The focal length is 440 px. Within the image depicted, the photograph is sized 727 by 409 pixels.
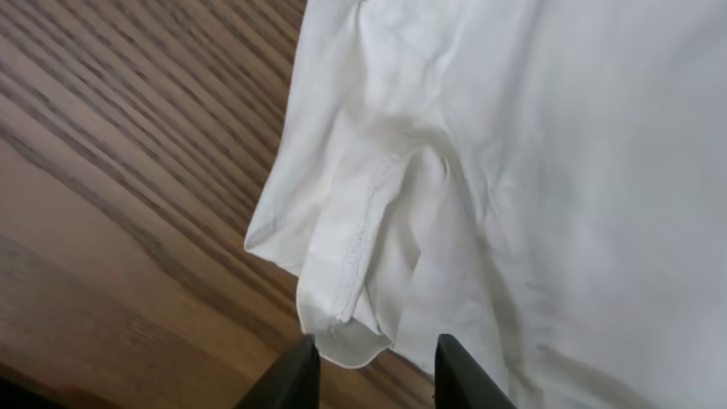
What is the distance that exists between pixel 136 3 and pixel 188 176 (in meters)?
0.066

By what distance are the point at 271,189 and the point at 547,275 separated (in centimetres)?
12.8

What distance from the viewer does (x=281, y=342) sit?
0.215 metres

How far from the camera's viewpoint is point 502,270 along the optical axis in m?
0.191

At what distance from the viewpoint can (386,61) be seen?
0.525ft

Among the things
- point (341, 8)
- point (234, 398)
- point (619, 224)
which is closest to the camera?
point (341, 8)

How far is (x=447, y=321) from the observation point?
18.6 cm

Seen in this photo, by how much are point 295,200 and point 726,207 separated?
18.4 cm

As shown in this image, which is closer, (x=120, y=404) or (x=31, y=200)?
(x=31, y=200)

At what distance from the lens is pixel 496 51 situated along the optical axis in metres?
0.158

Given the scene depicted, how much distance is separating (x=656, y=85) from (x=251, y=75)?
0.506 ft

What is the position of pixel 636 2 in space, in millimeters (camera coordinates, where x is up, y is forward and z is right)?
(72, 150, 98)

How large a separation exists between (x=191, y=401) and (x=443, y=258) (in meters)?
0.158

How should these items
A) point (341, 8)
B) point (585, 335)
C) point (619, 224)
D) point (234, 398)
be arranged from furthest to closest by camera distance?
1. point (234, 398)
2. point (585, 335)
3. point (619, 224)
4. point (341, 8)

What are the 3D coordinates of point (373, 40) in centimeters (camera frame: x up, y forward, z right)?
(5.9, 15.7, 0.4)

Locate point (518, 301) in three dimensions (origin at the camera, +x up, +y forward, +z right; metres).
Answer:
(-0.045, 0.198, 0.072)

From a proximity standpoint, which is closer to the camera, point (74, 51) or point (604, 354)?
point (74, 51)

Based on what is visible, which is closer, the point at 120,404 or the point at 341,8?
the point at 341,8

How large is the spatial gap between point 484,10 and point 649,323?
16.5cm

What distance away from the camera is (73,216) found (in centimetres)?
19.1

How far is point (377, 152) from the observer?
167 millimetres

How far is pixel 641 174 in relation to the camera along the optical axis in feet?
0.573

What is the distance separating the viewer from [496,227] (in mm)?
184
